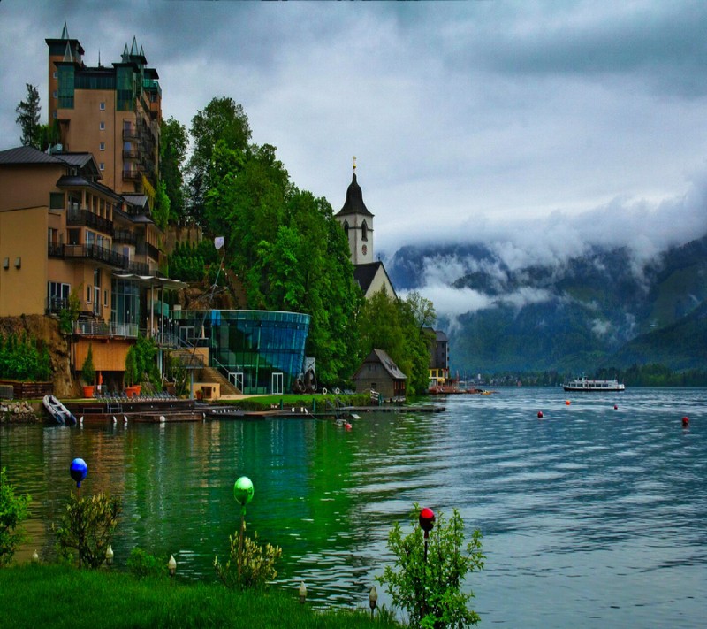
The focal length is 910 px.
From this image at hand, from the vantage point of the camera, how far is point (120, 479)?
37625 millimetres

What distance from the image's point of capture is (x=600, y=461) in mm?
51656

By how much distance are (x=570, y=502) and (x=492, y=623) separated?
17.6 metres

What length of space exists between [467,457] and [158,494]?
22532 mm

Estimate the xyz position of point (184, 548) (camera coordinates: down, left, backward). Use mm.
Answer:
(6337, 4580, -24516)

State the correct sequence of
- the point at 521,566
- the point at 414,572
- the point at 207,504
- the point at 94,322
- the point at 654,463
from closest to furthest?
1. the point at 414,572
2. the point at 521,566
3. the point at 207,504
4. the point at 654,463
5. the point at 94,322

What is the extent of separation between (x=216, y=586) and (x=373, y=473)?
25572 millimetres

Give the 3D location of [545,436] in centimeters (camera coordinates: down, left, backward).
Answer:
(951, -1498, -7062)

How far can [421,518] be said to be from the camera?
623 inches

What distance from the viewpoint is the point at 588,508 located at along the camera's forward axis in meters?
34.0

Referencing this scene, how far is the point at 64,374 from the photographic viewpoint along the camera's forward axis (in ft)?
250

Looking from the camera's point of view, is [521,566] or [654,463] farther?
[654,463]

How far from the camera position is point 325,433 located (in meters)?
69.3

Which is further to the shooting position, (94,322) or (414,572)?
(94,322)

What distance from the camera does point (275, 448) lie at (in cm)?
5431

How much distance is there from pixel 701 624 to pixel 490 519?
39.2 ft

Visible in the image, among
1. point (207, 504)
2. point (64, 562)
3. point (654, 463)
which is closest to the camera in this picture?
point (64, 562)

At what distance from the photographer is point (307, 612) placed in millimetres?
16406

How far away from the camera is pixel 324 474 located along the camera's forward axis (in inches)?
1676

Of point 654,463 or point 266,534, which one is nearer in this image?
point 266,534

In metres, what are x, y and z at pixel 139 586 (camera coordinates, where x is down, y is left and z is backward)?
(5.27, 4.15, -17.53)

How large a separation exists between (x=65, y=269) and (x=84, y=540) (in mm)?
62589

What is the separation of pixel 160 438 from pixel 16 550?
37526mm
